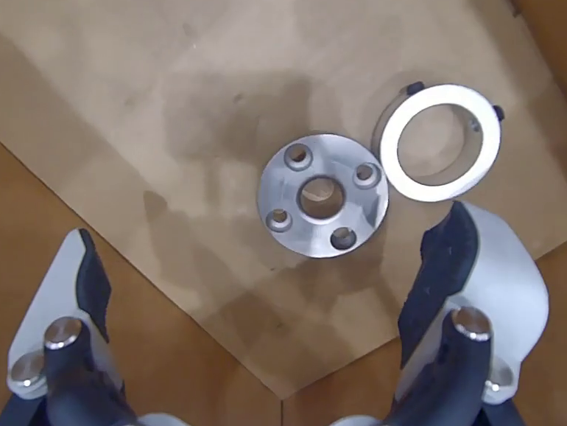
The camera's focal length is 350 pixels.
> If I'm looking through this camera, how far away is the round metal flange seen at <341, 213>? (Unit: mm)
152 mm
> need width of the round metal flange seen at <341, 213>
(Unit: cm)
5.6 cm
